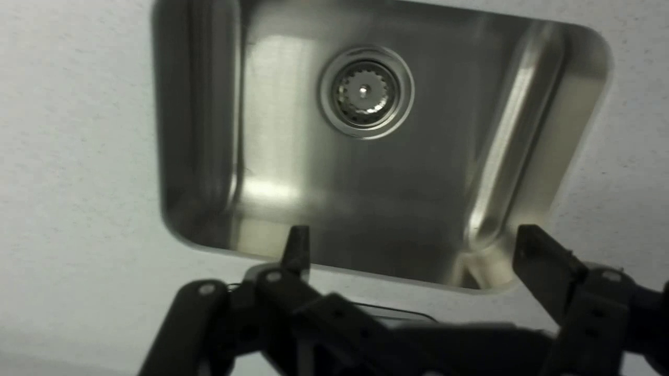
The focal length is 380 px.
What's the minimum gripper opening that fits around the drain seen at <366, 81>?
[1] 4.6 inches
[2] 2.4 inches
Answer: 1
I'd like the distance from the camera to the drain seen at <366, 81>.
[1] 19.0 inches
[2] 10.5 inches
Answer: 1
